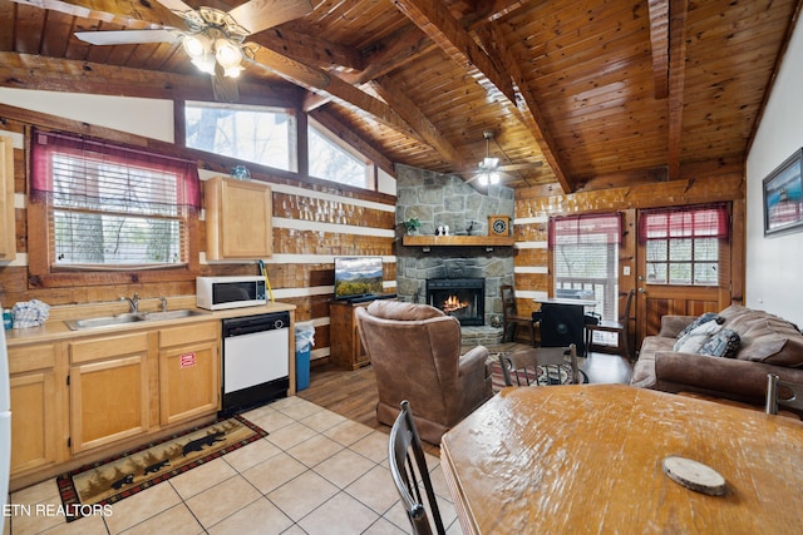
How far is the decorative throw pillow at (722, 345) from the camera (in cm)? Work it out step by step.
Edge pixels: (701, 347), (740, 347)
Actual size ≈ 25.5 cm
Apparent size = 740 - 701 = 39 px
Focal length ≈ 350 px
Distance = focal length × actual size / apparent size = 350 × 25.5 / 39 = 228.8 cm
